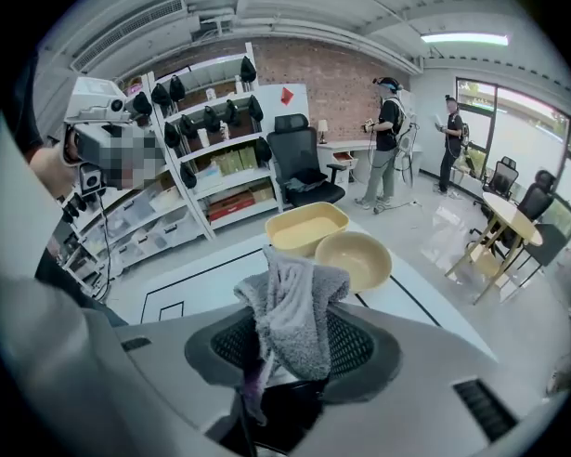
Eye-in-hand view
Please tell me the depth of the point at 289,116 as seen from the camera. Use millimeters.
1254 millimeters.

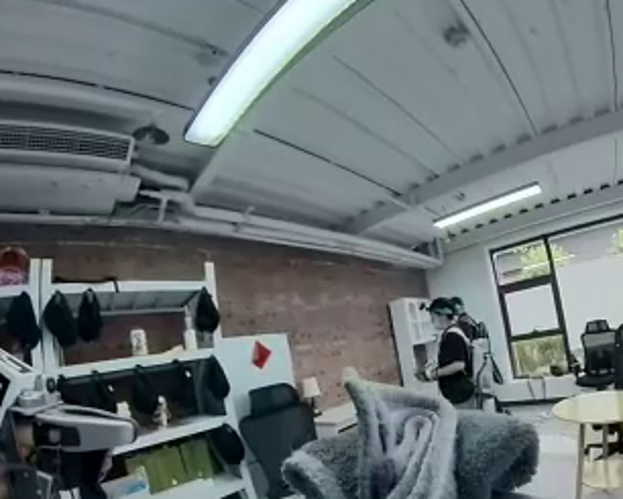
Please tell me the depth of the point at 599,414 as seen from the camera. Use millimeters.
967 millimeters.

